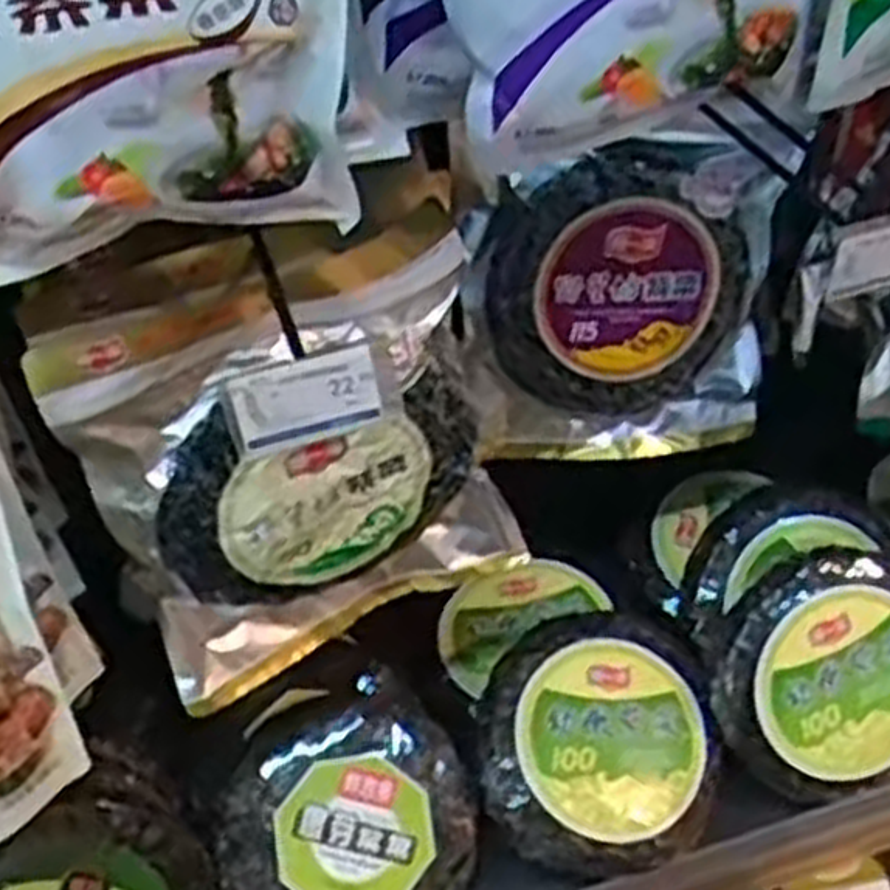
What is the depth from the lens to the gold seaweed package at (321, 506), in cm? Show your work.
Opposite edges: (26, 383), (451, 175)
Actual size across the line of sight ≈ 31.0 cm
Apparent size = √((451 − 26)² + (383 − 175)²) = 473 px
Focal length ≈ 1240 px
Distance from the camera = focal length × actual size / apparent size = 1240 × 31.0 / 473 = 81.3 cm
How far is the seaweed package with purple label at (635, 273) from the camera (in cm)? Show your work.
Opposite edges: (617, 143), (617, 461)
Actual size across the line of sight ≈ 25.7 cm
Apparent size = 461 − 143 = 318 px
Distance from the camera = focal length × actual size / apparent size = 1240 × 25.7 / 318 = 100.2 cm
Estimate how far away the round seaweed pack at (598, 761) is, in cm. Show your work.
Opposite edges: (598, 611), (598, 878)
Actual size across the line of sight ≈ 22.4 cm
Apparent size = 878 − 611 = 267 px
Distance from the camera = focal length × actual size / apparent size = 1240 × 22.4 / 267 = 104.0 cm
